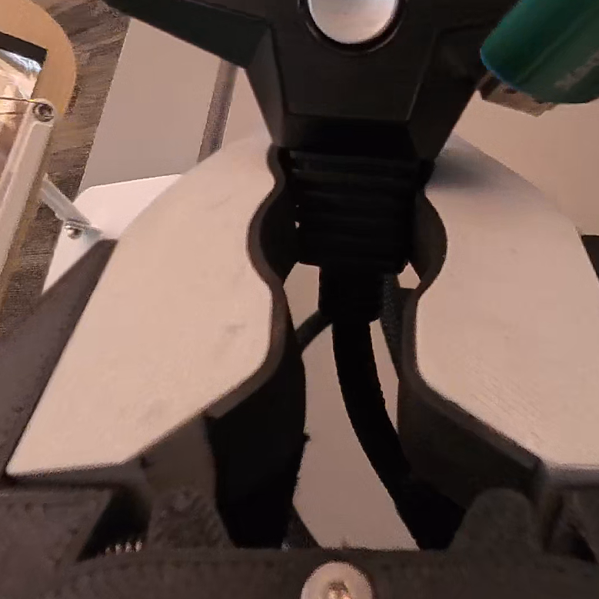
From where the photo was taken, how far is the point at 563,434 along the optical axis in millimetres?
68

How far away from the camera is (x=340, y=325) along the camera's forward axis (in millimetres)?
124

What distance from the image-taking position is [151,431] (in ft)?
0.24

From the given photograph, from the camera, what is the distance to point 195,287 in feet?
0.29

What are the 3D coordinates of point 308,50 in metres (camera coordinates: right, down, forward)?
(0.002, -0.039, 0.092)

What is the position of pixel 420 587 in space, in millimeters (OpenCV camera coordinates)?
(10, 23, 56)

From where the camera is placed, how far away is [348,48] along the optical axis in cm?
8.9

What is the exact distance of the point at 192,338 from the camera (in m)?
0.08

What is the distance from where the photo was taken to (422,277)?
0.11m

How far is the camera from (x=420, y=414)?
0.245 ft

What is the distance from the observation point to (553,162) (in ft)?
1.02
